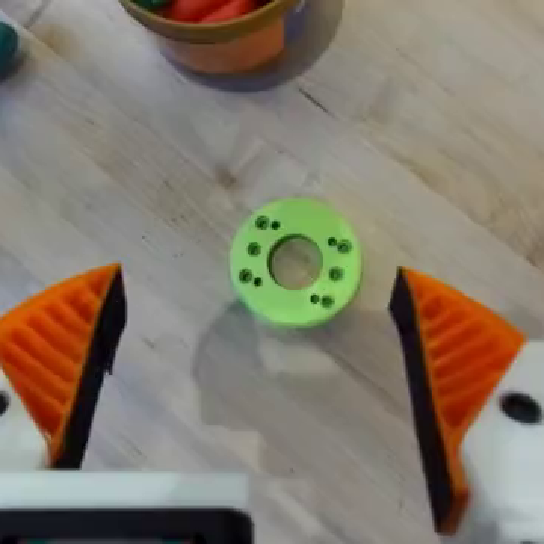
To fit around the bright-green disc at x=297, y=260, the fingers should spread 3 in.
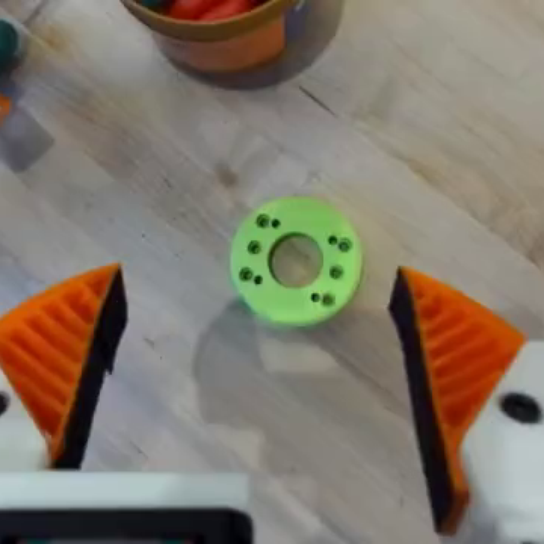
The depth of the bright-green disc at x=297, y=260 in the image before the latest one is 15 in.
